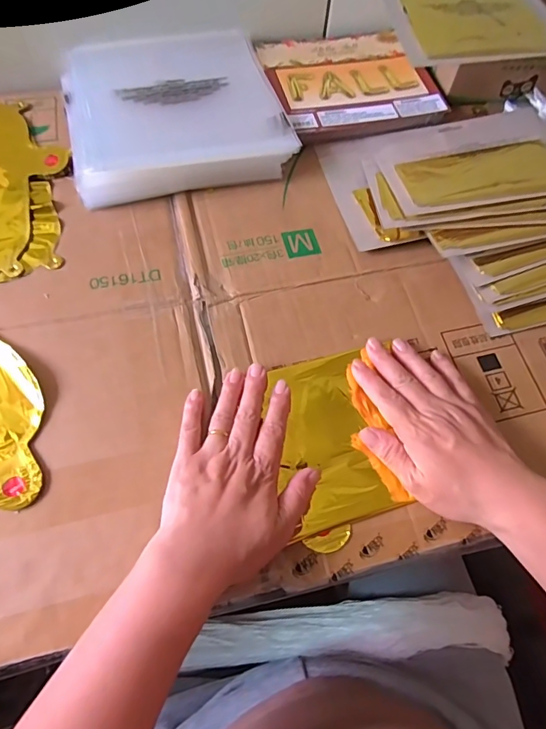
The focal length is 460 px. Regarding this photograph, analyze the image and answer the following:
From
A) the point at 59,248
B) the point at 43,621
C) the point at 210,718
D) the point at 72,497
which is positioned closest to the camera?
the point at 43,621

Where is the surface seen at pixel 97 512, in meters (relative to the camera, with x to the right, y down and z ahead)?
(-0.130, 0.109, 0.338)

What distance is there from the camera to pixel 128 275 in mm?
427

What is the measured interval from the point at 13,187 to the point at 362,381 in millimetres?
399

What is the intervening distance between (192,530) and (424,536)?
17.7 cm

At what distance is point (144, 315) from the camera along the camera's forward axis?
1.340ft

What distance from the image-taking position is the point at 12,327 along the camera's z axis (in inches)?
15.56

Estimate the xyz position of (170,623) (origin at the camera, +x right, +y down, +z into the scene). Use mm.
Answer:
(-58, 146, 258)

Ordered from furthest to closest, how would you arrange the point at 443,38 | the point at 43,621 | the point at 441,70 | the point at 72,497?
the point at 441,70 > the point at 443,38 > the point at 72,497 > the point at 43,621

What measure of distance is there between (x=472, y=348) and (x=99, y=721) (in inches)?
14.89

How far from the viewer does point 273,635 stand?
1.621ft

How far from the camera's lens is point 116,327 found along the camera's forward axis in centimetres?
40.0

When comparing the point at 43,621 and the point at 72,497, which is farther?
the point at 72,497

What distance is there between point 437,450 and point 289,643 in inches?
11.75

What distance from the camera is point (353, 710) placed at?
0.356m

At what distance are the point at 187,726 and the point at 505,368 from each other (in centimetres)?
41.7

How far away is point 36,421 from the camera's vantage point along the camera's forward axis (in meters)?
0.358

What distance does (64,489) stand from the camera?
342mm

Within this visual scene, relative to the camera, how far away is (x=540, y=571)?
30.9 centimetres

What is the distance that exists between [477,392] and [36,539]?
36.7cm

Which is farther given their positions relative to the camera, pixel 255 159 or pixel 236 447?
pixel 255 159

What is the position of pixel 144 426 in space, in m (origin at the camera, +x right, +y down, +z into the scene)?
(-0.103, 0.050, 0.364)

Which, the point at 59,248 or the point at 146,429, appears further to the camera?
the point at 59,248
